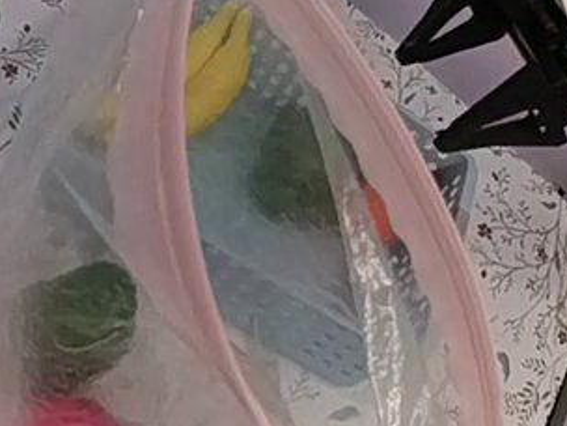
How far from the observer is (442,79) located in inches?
29.11

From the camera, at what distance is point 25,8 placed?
0.50 meters

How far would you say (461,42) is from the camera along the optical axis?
0.39 metres

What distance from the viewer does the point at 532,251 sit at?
0.61m

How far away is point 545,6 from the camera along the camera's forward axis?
30.3 centimetres

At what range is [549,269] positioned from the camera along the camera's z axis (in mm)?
604

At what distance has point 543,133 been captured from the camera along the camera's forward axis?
13.52 inches

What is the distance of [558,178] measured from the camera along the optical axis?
29.88 inches

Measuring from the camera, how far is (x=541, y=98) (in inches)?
12.32

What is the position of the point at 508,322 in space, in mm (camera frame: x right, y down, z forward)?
(200, 100, 542)
